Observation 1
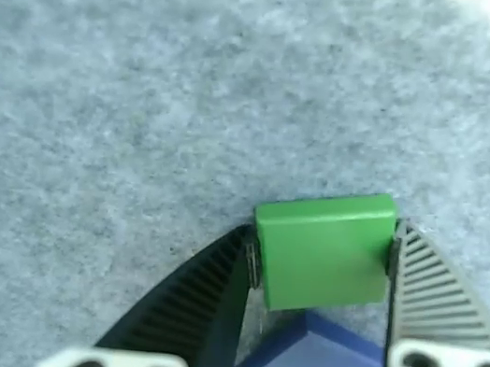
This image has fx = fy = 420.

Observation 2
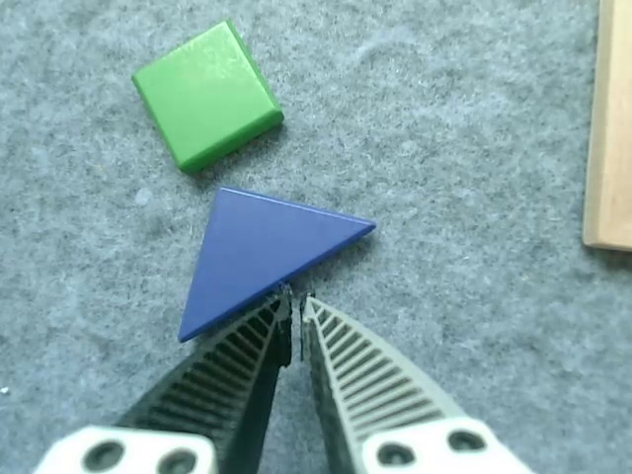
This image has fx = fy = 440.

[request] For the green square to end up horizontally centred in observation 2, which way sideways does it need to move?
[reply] right
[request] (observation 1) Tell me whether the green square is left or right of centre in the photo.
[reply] right
